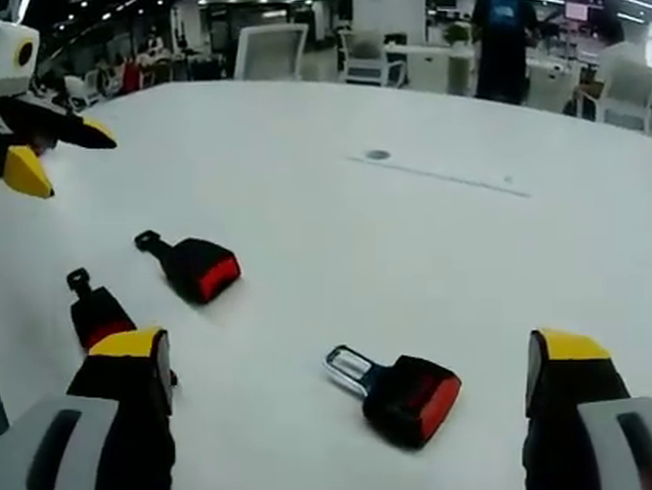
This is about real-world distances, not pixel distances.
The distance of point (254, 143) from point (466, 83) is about 2933 millimetres.
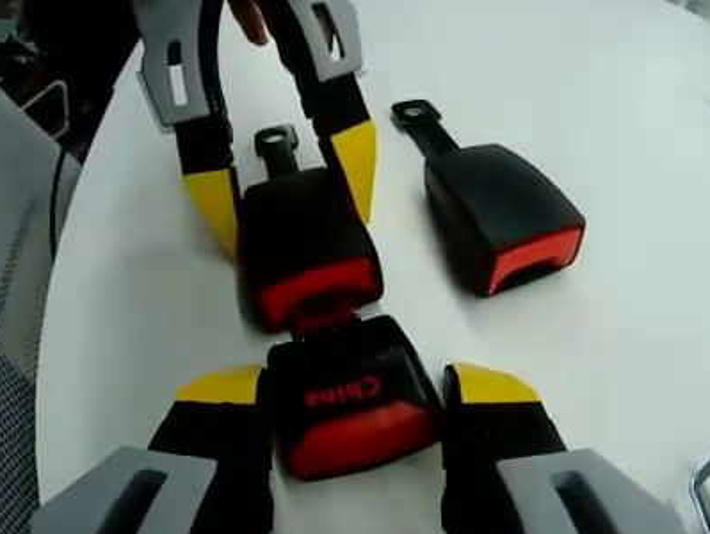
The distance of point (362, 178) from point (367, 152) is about 13 millimetres.
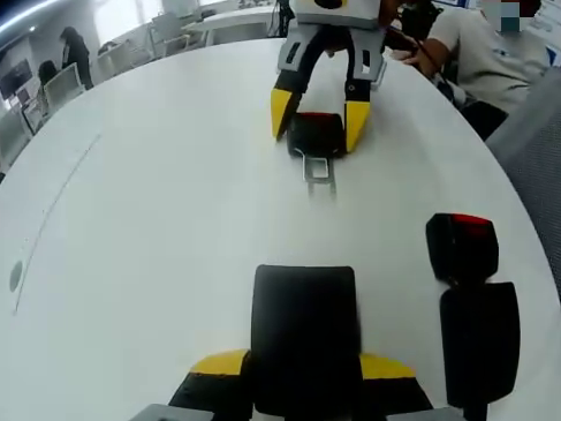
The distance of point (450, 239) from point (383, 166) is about 101 millimetres.
